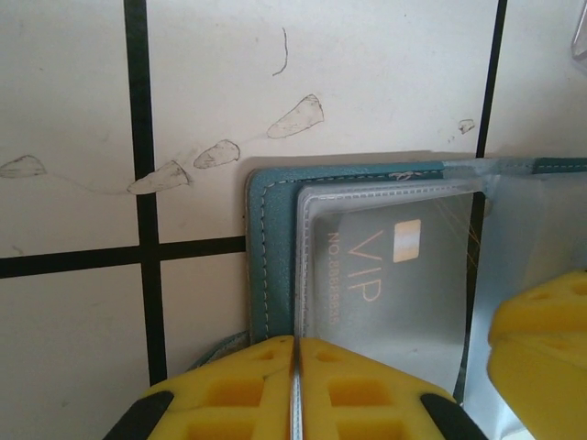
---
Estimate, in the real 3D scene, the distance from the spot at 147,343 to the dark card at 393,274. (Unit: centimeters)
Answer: 6.4
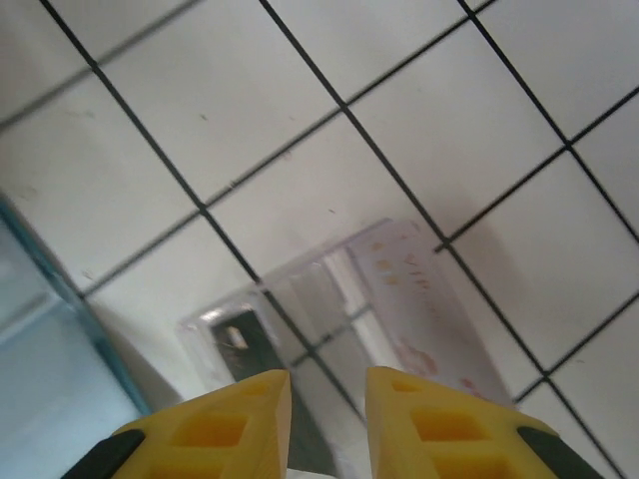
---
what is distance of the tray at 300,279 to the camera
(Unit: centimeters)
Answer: 22.2
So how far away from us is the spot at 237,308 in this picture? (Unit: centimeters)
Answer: 21.8
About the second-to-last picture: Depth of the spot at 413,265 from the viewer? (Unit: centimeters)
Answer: 10.0
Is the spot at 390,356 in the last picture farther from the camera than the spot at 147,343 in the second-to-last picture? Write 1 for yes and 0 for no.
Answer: 1
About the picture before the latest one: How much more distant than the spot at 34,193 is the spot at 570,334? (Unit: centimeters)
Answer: 2.3
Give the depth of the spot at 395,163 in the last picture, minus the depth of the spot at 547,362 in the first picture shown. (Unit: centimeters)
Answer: 14.6
